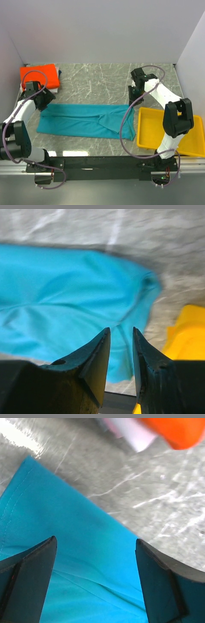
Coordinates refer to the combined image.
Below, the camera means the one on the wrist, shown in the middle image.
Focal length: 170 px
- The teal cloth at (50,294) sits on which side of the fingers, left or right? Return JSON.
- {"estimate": "left"}
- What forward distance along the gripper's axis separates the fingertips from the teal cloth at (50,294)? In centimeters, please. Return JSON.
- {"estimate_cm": 7.6}
